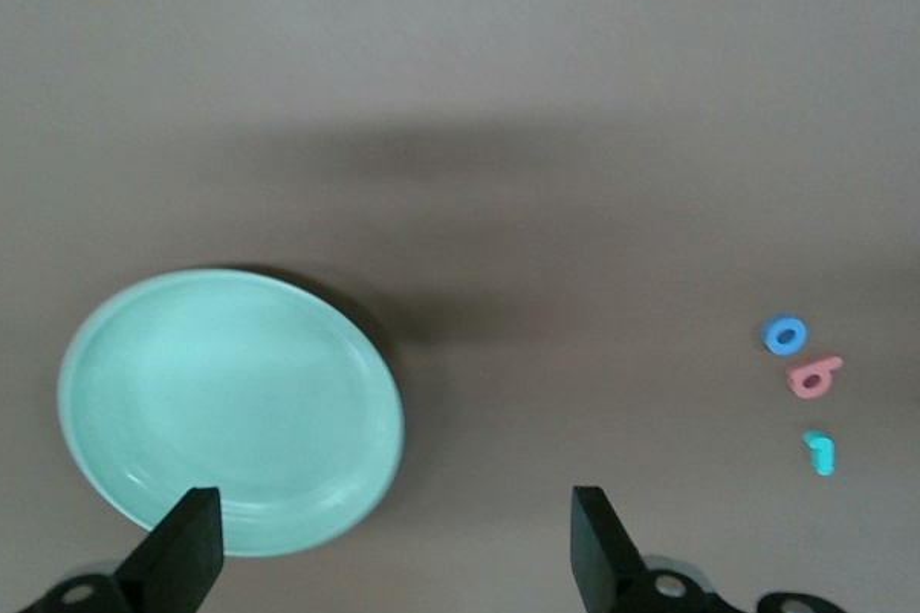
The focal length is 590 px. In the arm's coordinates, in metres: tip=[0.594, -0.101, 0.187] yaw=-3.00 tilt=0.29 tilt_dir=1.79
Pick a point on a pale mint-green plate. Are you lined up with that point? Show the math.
Pale mint-green plate: at (225, 379)
Where the gripper would land: (409, 259)
Gap right in the picture ≈ -0.116 m
Gap up in the picture ≈ -0.073 m
Picture right, in the arm's axes = (cos(yaw), sin(yaw)) = (cos(-3.00), sin(-3.00)) = (-0.990, -0.141)
Picture up, in the arm's axes = (-sin(yaw), cos(yaw)) = (0.141, -0.990)
Move = gap right × picture right + gap up × picture up = -0.116 × (-0.990, -0.141) + (-0.073) × (0.141, -0.990) = (0.105, 0.089) m
New position = tip + move = (0.594, -0.101) + (0.105, 0.089) = (0.699, -0.012) m
Distance to move = √(0.105² + 0.089²) = 0.138 m
Lined up (within 0.02 m)? 0.138 ≥ 0.02, so no
